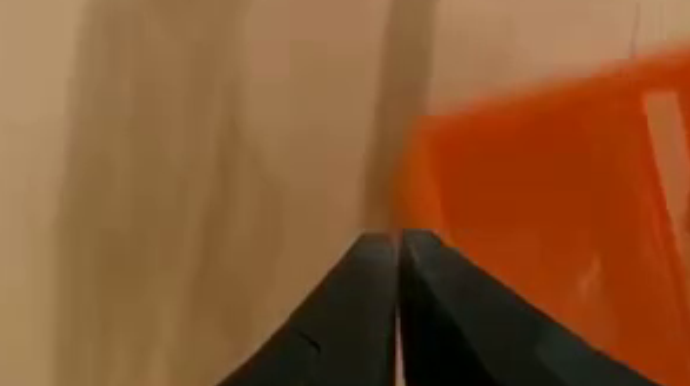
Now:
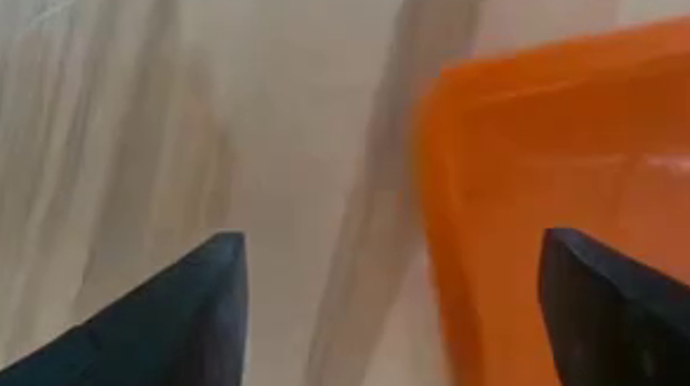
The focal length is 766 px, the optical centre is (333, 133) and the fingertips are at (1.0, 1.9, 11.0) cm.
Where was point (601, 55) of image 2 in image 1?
[504, 113]
